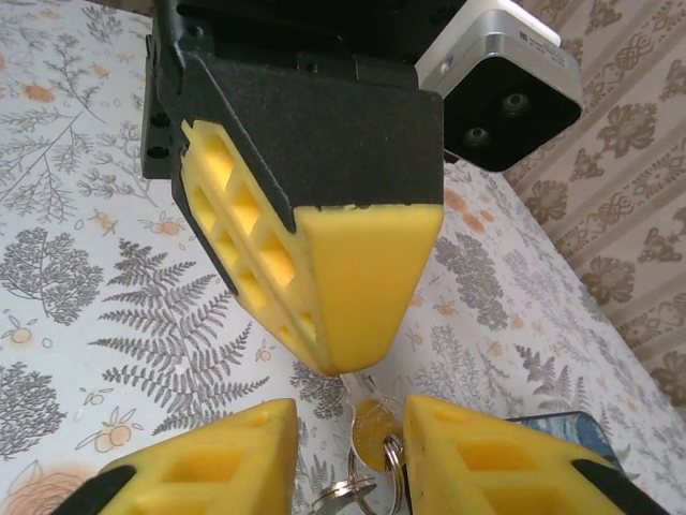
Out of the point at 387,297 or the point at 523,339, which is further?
the point at 523,339

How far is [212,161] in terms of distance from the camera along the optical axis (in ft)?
0.29

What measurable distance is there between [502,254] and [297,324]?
471 mm

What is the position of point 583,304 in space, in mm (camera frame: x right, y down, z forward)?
(304, 60, 531)

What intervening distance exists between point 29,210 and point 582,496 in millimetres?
344

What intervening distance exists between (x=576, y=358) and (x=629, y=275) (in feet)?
0.53

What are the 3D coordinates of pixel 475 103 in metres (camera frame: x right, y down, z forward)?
(0.042, -0.050, 0.137)

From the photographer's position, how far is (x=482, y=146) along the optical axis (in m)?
0.15

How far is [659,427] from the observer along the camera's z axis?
1.464ft

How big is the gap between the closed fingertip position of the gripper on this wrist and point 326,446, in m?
0.20

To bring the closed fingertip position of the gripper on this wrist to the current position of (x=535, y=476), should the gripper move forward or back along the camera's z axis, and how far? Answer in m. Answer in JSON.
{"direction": "back", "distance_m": 0.034}

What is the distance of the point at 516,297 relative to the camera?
1.554ft

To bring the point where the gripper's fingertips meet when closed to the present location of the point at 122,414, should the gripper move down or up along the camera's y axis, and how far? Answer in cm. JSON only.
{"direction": "down", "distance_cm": 5.4}

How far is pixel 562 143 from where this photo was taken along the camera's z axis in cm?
59.7

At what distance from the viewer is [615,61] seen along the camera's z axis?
533 mm

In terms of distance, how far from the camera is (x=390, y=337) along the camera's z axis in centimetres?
9.4

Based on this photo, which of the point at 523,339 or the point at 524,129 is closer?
the point at 524,129

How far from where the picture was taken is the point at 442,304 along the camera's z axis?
0.41 metres

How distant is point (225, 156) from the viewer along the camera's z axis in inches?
3.51

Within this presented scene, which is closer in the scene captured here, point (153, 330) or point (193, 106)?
point (193, 106)

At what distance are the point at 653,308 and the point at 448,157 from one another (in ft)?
1.62

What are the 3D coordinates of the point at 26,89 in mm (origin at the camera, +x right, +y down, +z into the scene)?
(-267, -140, 345)

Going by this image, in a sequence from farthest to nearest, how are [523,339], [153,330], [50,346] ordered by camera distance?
[523,339] → [153,330] → [50,346]

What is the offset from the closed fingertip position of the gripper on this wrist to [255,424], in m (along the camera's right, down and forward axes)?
(-0.018, -0.004, -0.015)

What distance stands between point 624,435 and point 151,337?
448mm

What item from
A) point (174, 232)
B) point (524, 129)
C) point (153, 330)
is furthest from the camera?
point (174, 232)
